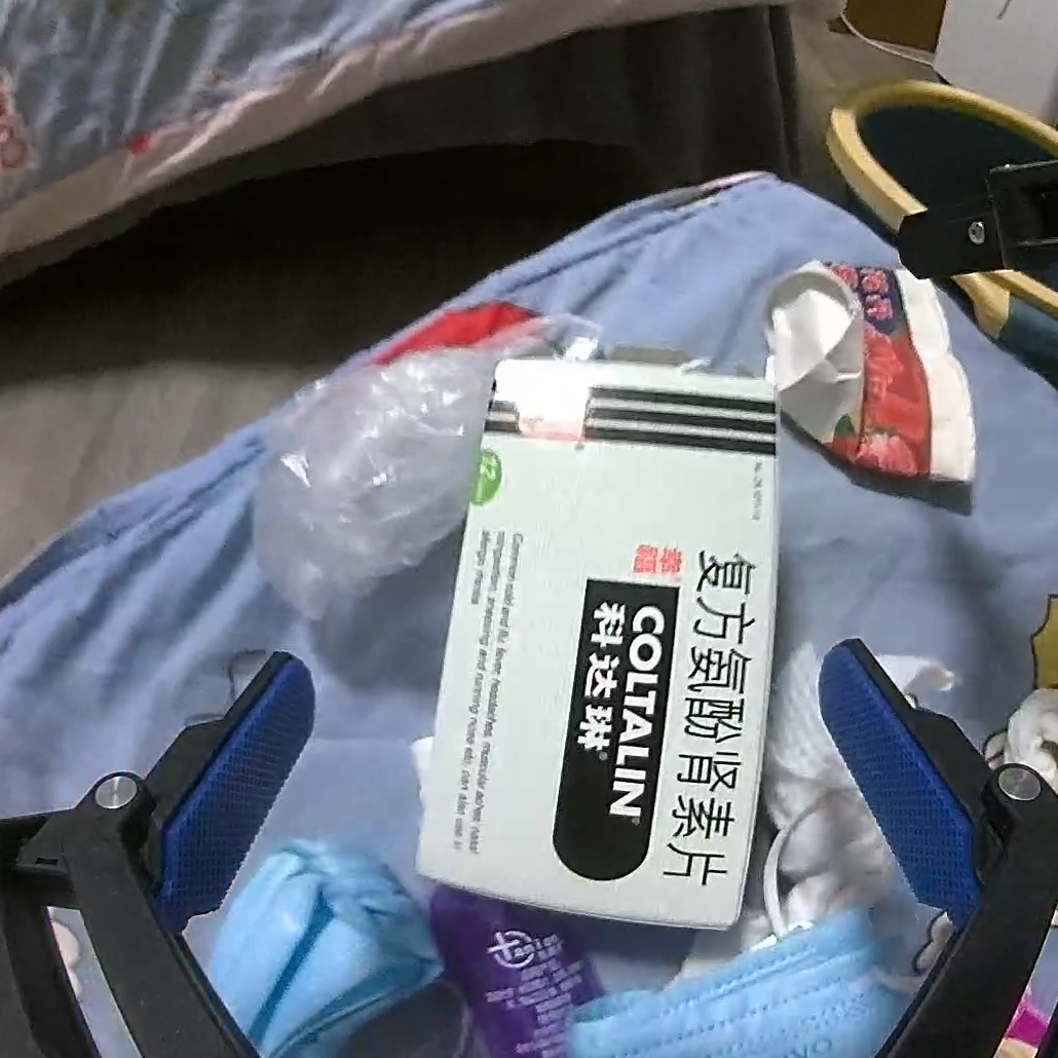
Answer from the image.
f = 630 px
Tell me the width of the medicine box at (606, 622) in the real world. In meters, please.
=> Roughly 0.071 meters
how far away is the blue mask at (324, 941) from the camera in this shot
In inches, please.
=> Roughly 4.6 inches
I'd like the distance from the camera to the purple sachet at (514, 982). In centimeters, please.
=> Roughly 11.2 centimeters
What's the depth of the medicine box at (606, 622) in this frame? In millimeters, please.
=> Roughly 131 millimeters
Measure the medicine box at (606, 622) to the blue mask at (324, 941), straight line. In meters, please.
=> Roughly 0.110 meters
